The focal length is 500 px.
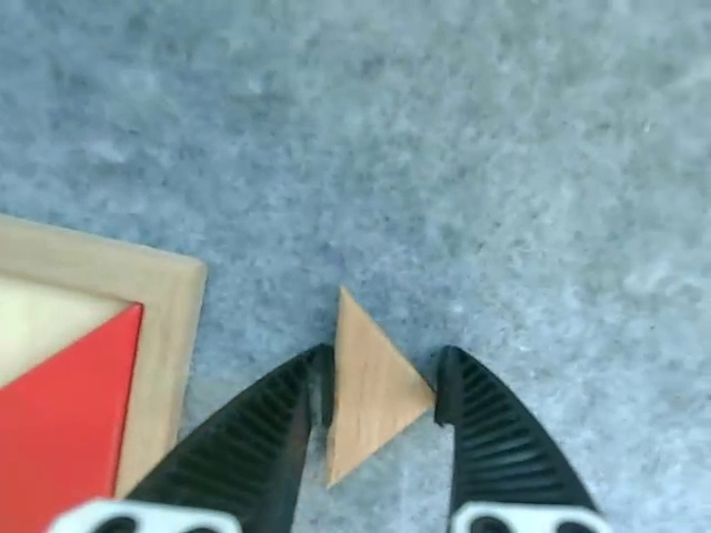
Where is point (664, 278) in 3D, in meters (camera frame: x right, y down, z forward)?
(0.068, 0.003, 0.116)

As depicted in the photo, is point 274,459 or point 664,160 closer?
point 274,459

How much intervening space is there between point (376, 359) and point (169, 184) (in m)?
0.060

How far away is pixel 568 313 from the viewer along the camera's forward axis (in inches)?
4.64

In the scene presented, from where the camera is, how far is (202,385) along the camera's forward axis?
120 mm

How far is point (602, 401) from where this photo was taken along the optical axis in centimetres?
12.3

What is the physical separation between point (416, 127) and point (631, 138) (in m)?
0.047

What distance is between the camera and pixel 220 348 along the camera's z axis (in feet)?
0.387

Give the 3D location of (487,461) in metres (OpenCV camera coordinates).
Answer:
(0.020, 0.033, 0.086)

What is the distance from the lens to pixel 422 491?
12.8cm

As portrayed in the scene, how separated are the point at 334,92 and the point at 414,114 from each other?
1.8cm

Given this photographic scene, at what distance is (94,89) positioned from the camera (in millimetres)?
105

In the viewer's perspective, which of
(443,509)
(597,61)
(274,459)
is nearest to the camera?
(274,459)

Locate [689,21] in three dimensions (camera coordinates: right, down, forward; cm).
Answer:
(6.7, -5.2, 10.5)

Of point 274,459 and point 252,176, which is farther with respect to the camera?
point 252,176

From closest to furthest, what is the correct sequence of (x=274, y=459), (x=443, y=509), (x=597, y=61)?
(x=274, y=459) < (x=597, y=61) < (x=443, y=509)

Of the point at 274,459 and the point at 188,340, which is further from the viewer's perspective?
the point at 188,340

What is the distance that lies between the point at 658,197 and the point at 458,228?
45 millimetres

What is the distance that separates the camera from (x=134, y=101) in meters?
0.106

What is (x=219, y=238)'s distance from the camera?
112mm

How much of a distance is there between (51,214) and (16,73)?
0.098ft

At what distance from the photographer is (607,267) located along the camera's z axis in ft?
0.379

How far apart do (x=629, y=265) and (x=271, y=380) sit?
84mm
